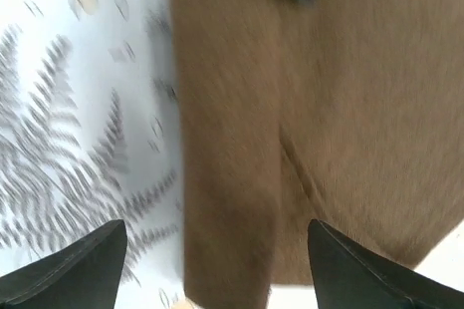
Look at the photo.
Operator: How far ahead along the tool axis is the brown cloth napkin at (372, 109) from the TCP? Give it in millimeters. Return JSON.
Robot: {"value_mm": 61}
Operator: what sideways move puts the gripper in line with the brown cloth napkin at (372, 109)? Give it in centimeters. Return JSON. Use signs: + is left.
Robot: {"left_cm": -7.3}
